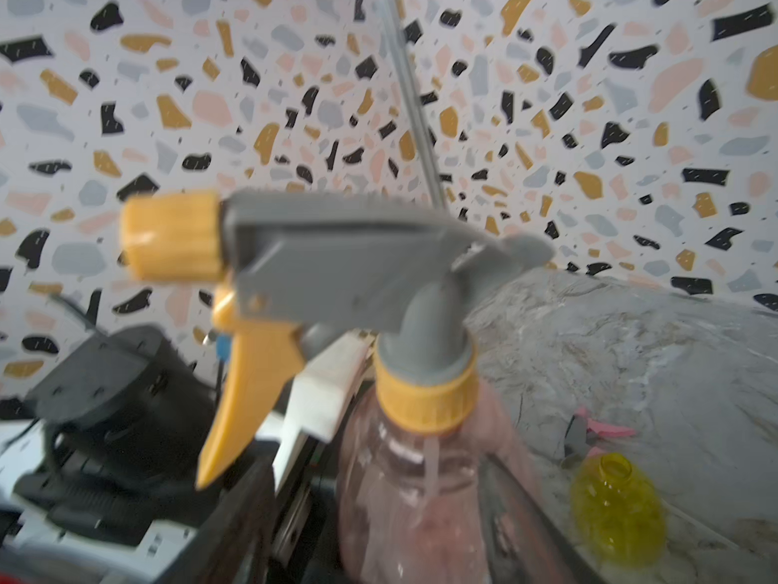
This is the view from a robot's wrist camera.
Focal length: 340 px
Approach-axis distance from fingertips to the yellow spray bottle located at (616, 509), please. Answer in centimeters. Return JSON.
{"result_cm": 14.2}
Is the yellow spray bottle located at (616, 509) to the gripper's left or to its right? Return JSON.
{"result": "right"}
